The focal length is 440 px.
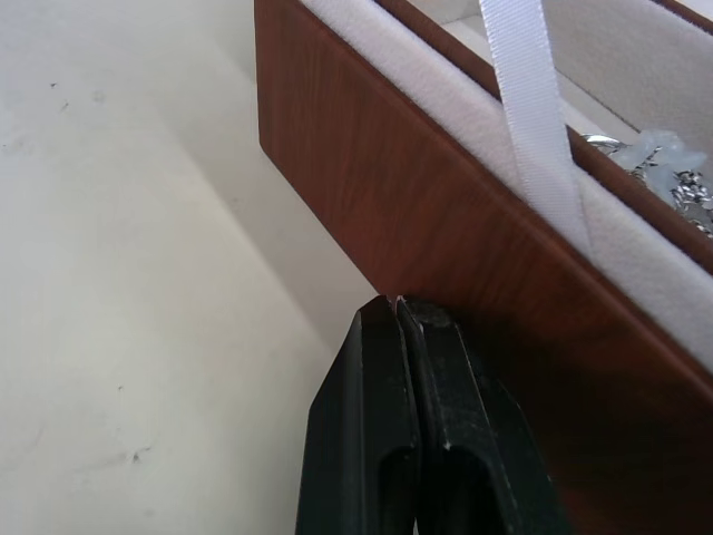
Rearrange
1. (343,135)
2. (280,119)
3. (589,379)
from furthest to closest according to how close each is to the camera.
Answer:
(280,119)
(343,135)
(589,379)

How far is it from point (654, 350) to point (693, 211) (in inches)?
4.24

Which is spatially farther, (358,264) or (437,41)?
(358,264)

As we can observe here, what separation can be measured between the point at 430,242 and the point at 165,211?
0.07 m

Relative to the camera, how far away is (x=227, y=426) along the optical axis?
0.292 ft

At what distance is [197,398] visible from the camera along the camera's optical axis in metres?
0.09

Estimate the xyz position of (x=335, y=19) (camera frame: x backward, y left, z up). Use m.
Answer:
(-0.082, 0.004, 0.046)

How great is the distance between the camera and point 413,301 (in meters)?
0.09

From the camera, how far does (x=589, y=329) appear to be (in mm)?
65

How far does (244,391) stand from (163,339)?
2.2 cm

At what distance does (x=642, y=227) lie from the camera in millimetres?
56

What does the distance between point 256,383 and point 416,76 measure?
0.225 ft

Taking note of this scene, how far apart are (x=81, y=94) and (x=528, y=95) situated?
136 millimetres

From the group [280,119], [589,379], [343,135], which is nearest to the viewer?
[589,379]

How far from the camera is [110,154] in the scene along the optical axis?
123mm

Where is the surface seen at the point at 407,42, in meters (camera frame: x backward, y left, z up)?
(-0.073, -0.008, 0.037)

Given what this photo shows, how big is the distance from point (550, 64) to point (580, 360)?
4.4 centimetres

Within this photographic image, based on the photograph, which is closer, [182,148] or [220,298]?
[220,298]

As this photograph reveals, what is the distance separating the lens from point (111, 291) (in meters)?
0.10

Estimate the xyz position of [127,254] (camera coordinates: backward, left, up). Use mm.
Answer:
(-107, 56, 3)

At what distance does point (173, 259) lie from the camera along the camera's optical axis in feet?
0.35

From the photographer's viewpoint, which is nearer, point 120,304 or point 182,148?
point 120,304

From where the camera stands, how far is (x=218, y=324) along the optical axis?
0.10 metres
